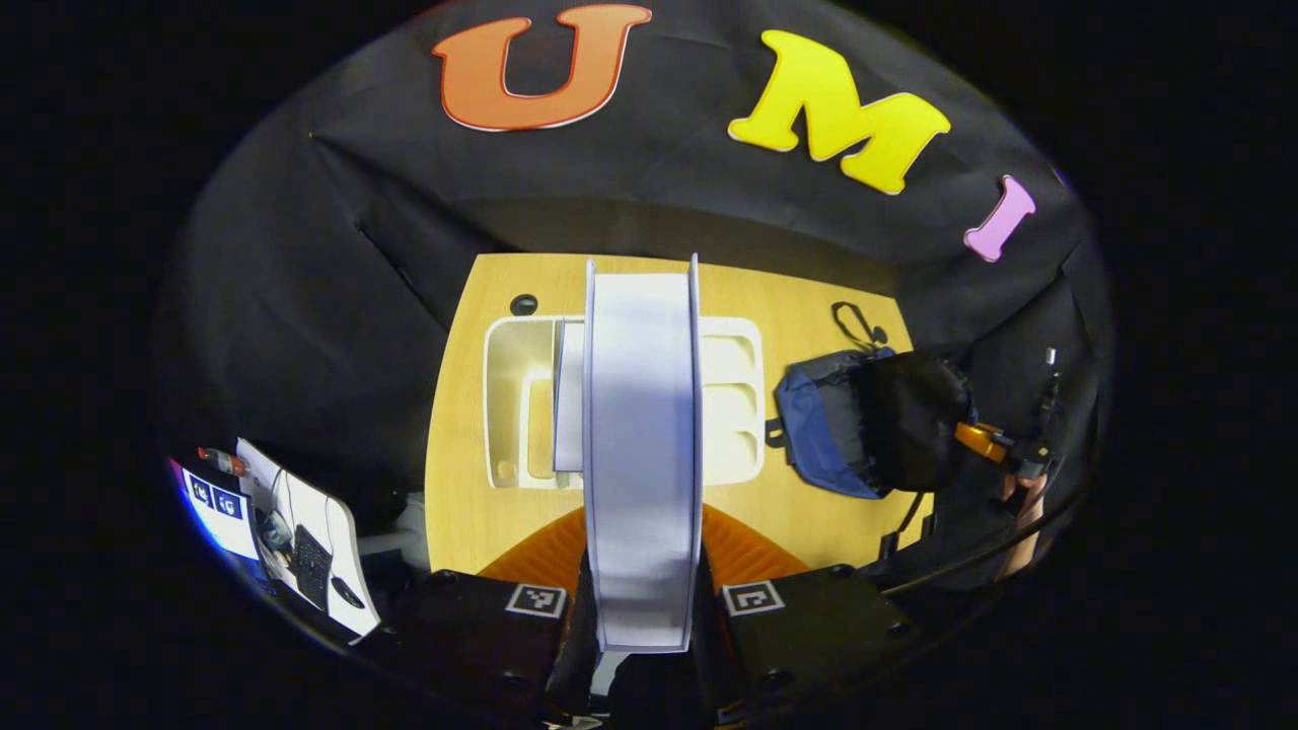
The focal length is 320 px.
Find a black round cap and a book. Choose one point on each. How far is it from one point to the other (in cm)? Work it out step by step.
Black round cap: pixel (523, 302), depth ≈ 55.2 cm
Book: pixel (642, 446), depth ≈ 10.3 cm
Gap across the image ≈ 28.4 cm
Depth gap = 55.2 − 10.3 = 44.9 cm
Total distance = √(gap across the image² + depth gap²) = √(28.4² + 44.9²) = 53.1 cm
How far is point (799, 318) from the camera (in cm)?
58.5
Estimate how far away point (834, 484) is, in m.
0.447
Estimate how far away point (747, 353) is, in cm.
39.7
